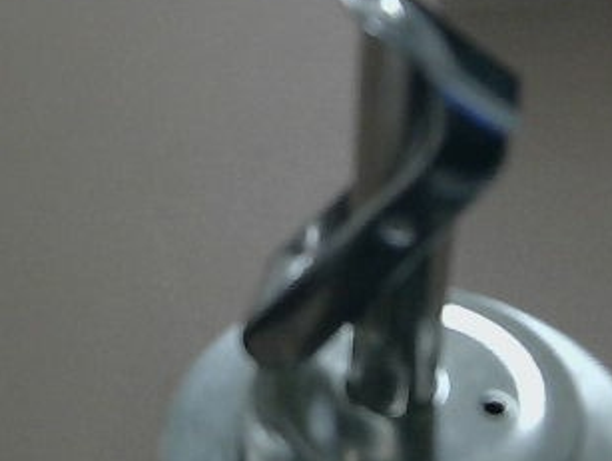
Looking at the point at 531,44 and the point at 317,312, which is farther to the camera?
the point at 531,44

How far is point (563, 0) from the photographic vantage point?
48.5 centimetres

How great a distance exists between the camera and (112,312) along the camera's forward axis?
330 mm

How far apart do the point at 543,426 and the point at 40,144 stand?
0.948ft

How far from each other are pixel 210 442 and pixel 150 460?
11.1cm

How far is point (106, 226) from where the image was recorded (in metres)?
0.36

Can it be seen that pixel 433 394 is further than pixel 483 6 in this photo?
No

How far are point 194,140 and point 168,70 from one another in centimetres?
5.8

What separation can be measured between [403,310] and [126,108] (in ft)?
0.94

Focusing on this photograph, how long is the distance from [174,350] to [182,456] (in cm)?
13.8

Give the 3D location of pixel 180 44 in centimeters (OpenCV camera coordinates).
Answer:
(-6.3, -9.3, 45.9)

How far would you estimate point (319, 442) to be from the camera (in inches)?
6.51

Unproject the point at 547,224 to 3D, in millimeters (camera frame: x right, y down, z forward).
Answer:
(94, -2, 363)

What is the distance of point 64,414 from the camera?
0.30m

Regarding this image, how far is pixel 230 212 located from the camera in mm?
369

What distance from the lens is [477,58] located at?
5.40 inches

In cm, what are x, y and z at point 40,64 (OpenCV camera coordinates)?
(-12.9, -8.1, 44.7)

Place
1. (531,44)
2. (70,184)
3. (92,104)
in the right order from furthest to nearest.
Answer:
(531,44), (92,104), (70,184)

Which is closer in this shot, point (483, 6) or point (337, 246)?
point (337, 246)

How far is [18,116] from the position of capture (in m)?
0.42

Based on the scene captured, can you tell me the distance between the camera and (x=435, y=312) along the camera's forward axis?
0.16 meters

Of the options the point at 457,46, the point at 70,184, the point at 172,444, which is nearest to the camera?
the point at 457,46

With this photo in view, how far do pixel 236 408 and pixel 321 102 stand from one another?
25.3 centimetres
